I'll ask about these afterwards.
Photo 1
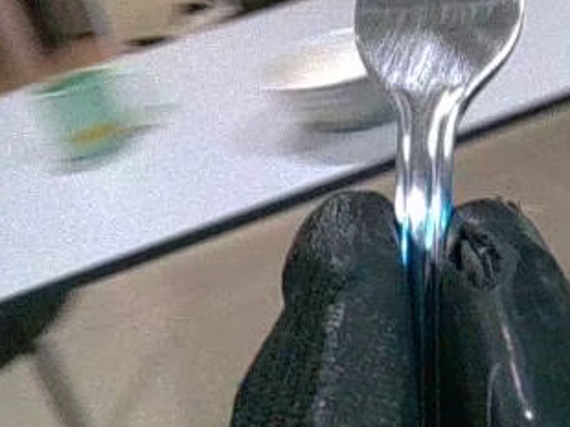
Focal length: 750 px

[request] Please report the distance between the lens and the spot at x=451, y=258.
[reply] I'd say 8.0 cm.
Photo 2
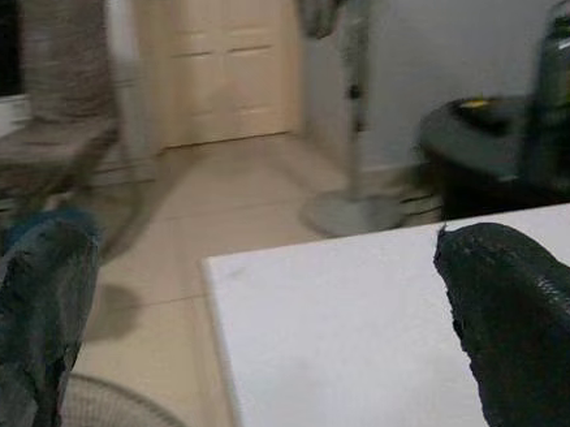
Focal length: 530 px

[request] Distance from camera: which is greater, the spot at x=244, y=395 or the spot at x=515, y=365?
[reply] Farther: the spot at x=244, y=395
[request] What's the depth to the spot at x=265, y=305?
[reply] Somewhere near 39.1 cm.
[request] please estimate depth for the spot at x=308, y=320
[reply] 37.6 cm or so.
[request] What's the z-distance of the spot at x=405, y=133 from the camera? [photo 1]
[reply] About 11.3 cm.
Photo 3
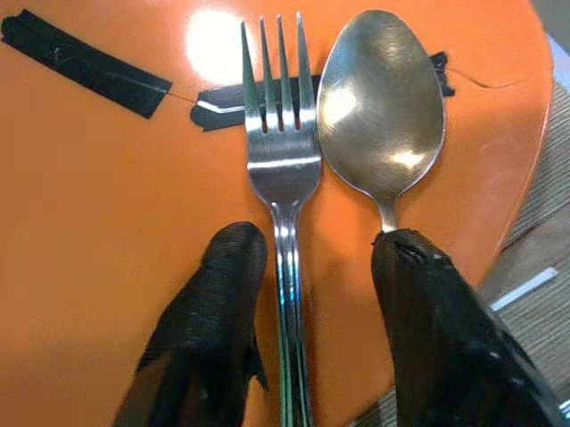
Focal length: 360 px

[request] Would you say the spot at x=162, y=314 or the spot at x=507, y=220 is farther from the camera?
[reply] The spot at x=507, y=220 sits farther back.
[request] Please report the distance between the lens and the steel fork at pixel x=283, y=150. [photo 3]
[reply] Estimated at 12.2 cm.
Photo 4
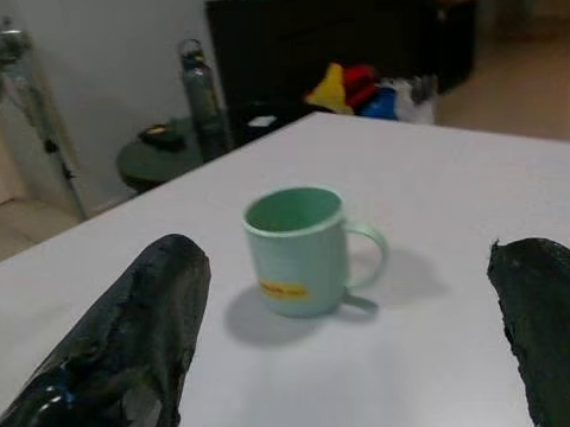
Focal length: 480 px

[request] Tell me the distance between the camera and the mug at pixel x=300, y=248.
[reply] About 31.0 cm from the camera.
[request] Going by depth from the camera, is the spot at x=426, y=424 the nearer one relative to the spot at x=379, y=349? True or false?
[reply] true
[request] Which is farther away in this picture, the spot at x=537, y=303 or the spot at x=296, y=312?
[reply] Probably the spot at x=296, y=312.
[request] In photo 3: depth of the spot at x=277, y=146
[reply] Estimated at 12.2 cm.
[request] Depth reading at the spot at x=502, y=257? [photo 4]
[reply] Roughly 9.4 cm from the viewpoint.
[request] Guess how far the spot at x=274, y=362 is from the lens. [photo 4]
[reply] Around 32.1 cm.
